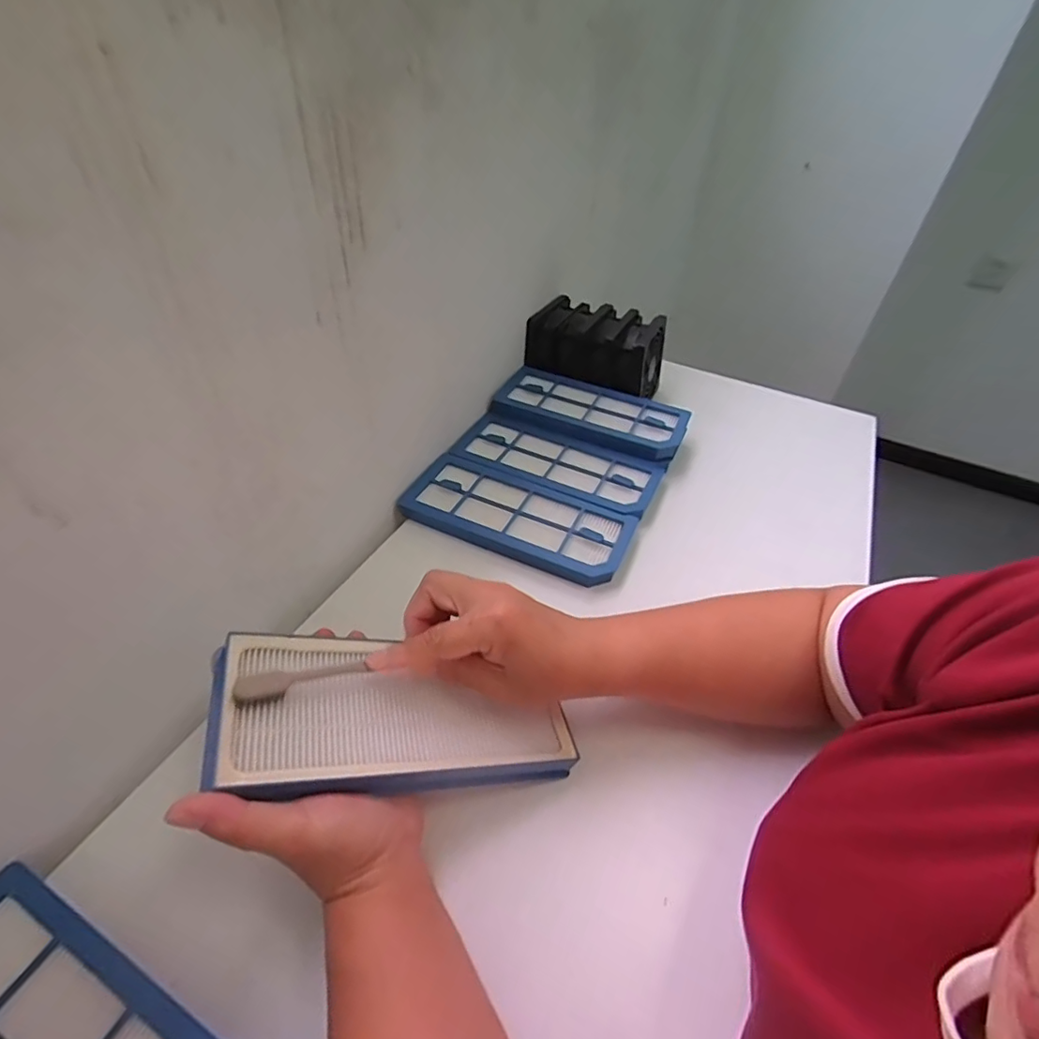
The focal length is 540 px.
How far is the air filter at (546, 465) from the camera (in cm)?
56.1
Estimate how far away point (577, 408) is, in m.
0.598
